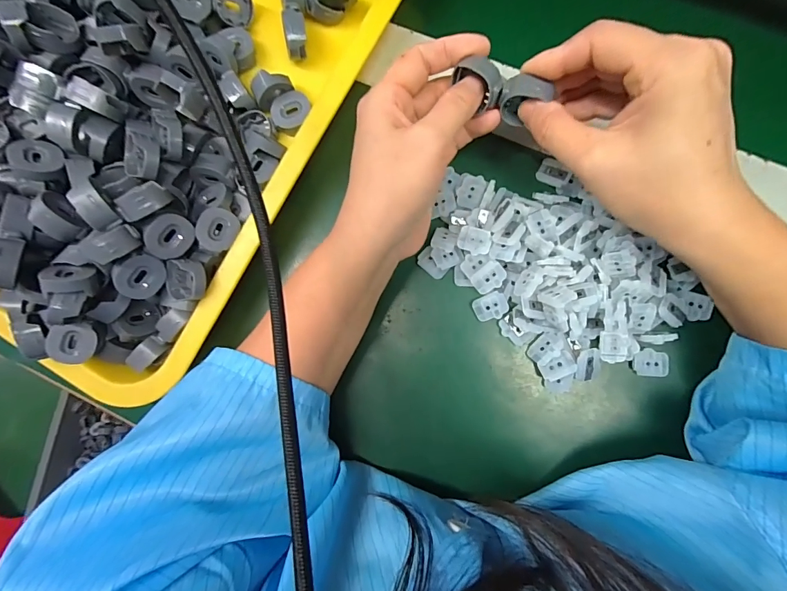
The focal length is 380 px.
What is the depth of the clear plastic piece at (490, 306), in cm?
25.7
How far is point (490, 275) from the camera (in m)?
0.249
